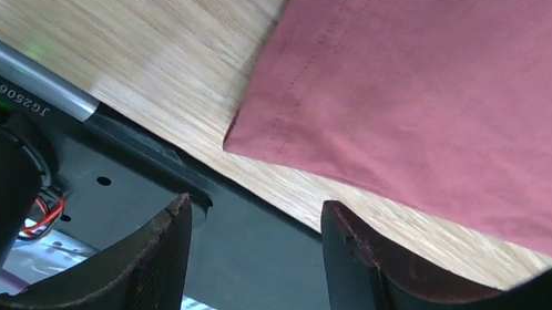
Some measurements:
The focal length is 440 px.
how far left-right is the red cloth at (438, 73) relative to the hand Right 6.5 centimeters
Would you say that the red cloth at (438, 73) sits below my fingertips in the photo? No
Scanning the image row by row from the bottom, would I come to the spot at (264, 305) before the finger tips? Yes
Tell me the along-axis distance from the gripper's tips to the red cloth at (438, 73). 4.1 centimeters
